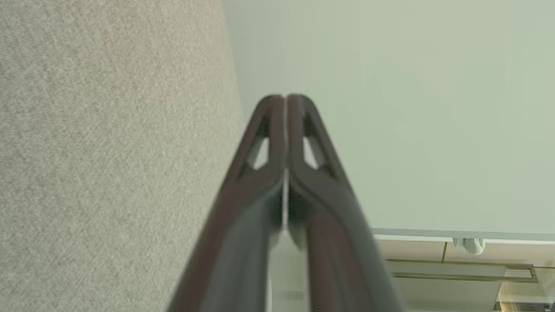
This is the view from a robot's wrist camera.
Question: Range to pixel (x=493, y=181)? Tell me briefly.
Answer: Roughly 99.5 cm from the viewpoint.

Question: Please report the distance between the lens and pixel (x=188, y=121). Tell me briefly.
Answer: 31.7 cm, roughly.

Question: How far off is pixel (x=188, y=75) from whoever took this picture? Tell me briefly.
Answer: Approximately 31.4 cm.

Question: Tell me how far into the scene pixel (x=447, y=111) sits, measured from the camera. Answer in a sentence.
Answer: The depth is 88.6 cm.

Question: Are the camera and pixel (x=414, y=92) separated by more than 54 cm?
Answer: Yes.

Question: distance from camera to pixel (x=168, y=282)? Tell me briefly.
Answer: Around 29.9 cm.

